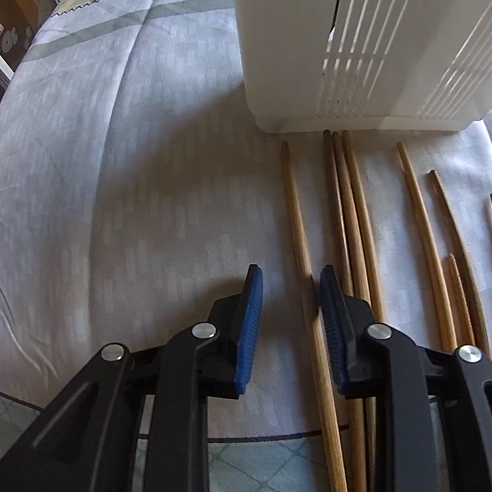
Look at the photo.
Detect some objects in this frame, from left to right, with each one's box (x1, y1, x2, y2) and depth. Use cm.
wooden stick: [323, 130, 353, 295], 12.8 cm
wooden stick: [342, 131, 387, 323], 12.3 cm
wooden stick: [396, 142, 457, 352], 11.8 cm
wooden stick: [429, 170, 490, 358], 12.5 cm
wooden stick: [446, 254, 475, 346], 12.5 cm

